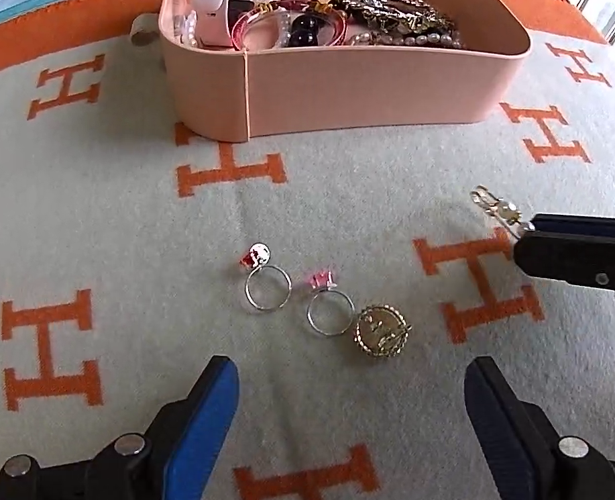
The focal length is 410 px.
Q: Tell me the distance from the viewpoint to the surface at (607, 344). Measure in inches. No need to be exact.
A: It's roughly 6 in from the lens.
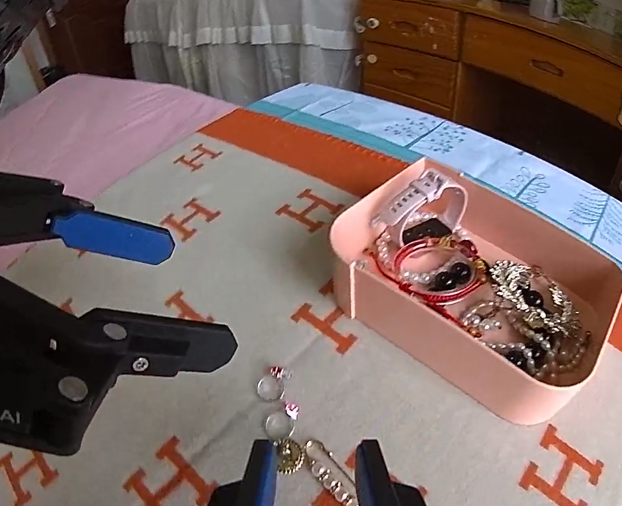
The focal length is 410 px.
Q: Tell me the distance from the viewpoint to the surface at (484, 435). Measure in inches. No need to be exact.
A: It's roughly 8 in from the lens.
